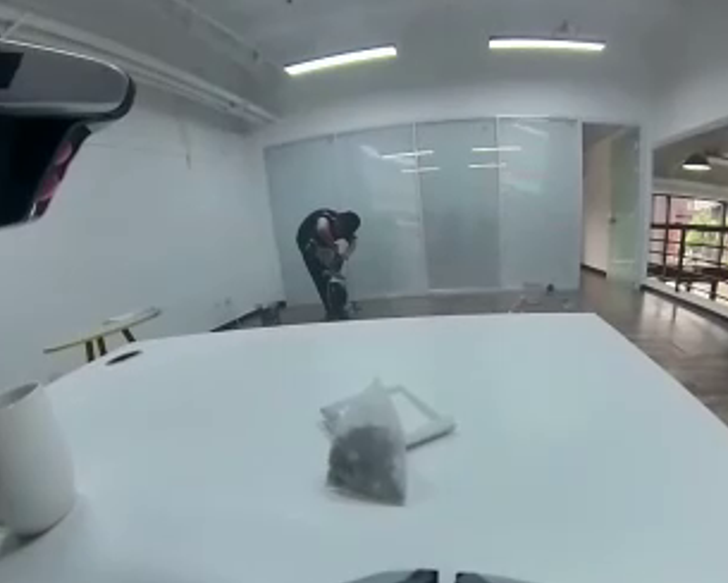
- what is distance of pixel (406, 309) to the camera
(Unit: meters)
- 4.050 meters
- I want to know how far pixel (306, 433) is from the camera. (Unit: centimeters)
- 23.4 centimeters
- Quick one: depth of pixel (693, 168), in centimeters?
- 381.7 centimeters
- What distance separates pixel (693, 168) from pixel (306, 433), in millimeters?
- 5959 millimeters
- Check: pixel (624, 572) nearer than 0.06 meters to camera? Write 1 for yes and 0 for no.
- 0
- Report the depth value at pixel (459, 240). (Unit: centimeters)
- 455.2 centimeters
